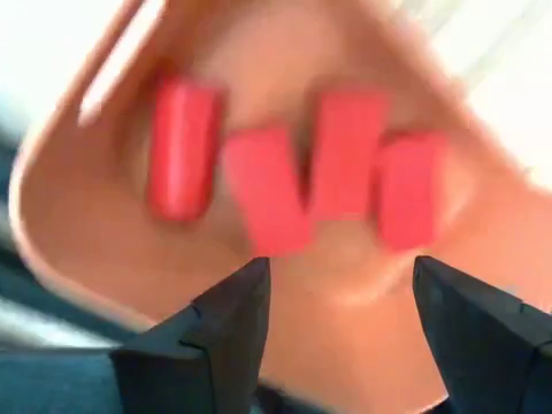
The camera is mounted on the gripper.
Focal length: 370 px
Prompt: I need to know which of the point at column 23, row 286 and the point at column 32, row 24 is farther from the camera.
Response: The point at column 23, row 286

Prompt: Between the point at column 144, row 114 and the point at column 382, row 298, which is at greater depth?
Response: The point at column 382, row 298

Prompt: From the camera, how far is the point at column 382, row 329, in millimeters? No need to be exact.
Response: 212 mm

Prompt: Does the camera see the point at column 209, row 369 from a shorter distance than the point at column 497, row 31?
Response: Yes

